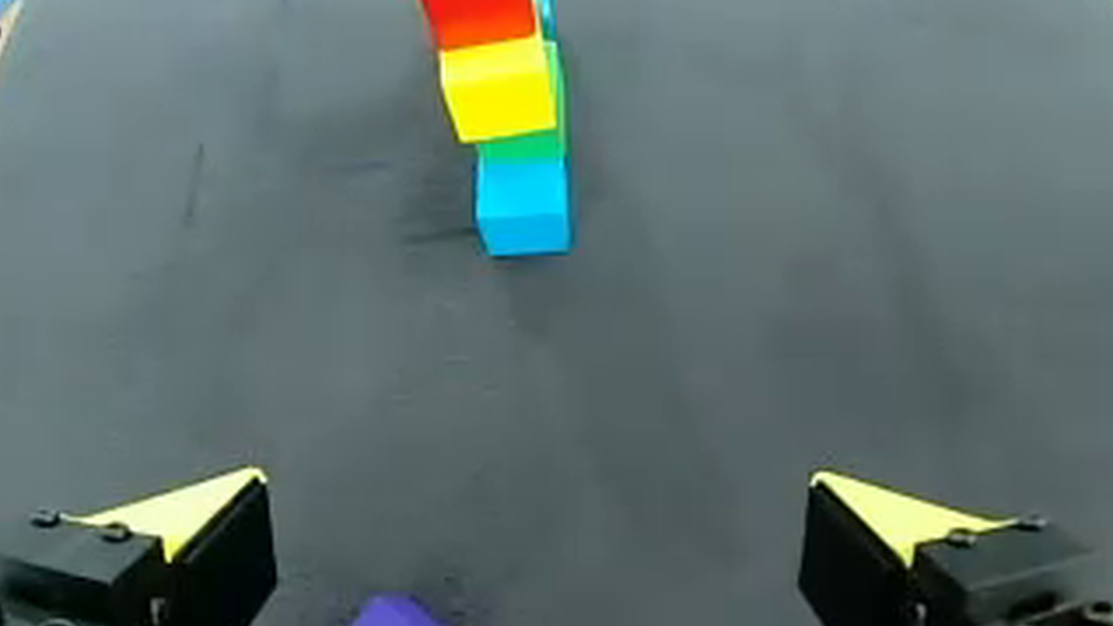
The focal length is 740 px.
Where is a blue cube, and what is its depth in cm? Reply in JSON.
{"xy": [519, 190], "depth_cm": 25.5}
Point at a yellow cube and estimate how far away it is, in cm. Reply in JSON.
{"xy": [495, 85], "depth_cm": 21.0}
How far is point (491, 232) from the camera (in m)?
0.260
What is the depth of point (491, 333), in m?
0.264
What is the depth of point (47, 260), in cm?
30.2
